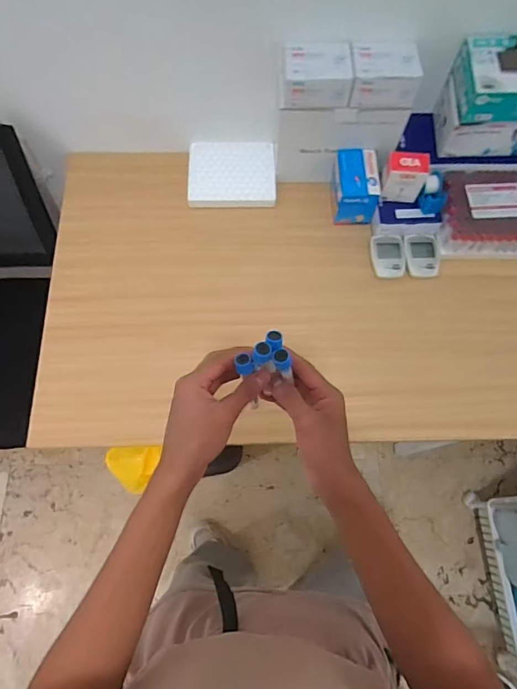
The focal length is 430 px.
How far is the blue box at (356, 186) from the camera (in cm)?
80.3
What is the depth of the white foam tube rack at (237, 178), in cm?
85.3
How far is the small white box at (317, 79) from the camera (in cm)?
68.2
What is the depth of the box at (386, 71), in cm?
68.5
